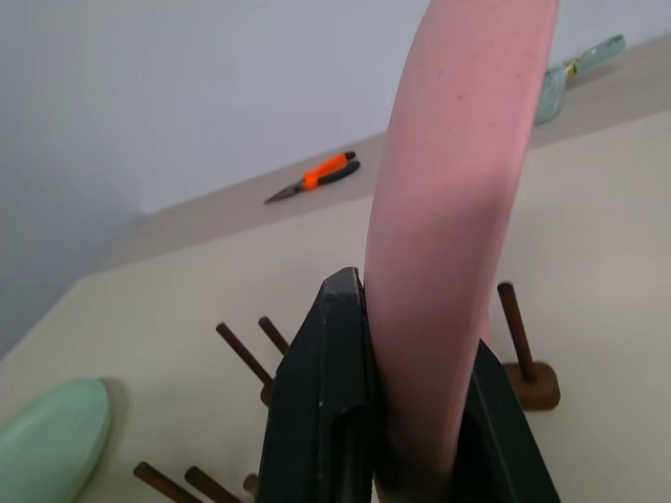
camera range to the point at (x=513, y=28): 2in
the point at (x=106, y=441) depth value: 15in
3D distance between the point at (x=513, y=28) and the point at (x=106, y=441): 17in
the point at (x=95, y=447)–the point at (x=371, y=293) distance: 16in
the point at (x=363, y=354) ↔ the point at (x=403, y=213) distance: 1in
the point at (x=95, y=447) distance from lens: 14in
